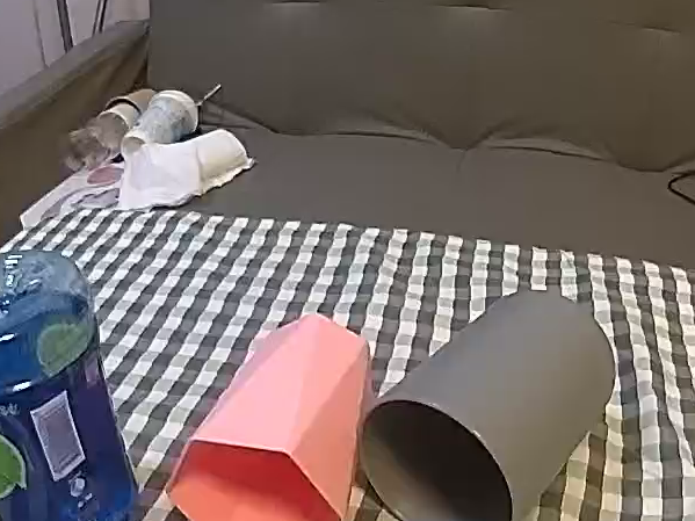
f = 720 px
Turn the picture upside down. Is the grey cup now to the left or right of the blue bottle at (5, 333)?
Left.
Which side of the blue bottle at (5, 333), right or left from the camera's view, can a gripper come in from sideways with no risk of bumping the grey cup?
Left.
